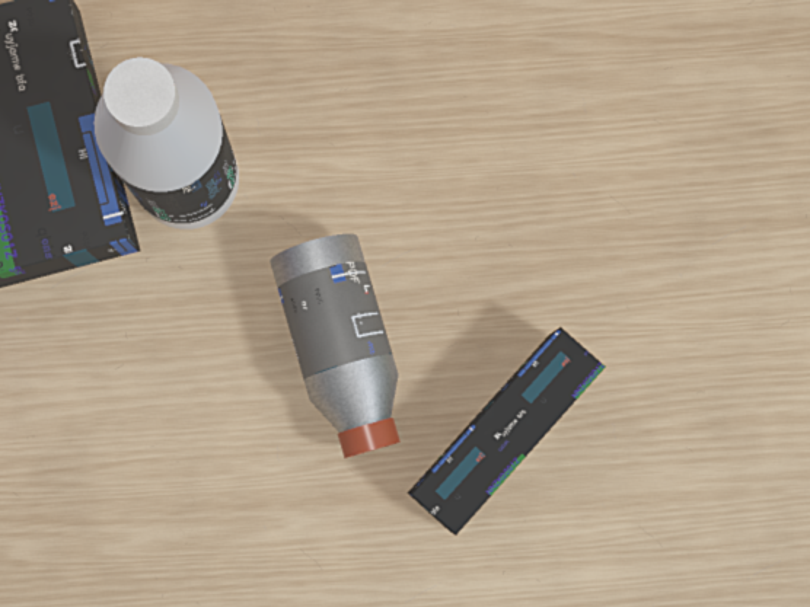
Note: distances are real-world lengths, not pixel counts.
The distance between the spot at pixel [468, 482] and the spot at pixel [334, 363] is 8.9 cm.
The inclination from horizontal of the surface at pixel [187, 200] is 90 deg.
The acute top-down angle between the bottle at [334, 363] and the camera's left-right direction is 73 deg.
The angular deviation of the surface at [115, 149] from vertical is 29 deg.
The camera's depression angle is 81 deg.
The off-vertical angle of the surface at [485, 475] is 90 deg.
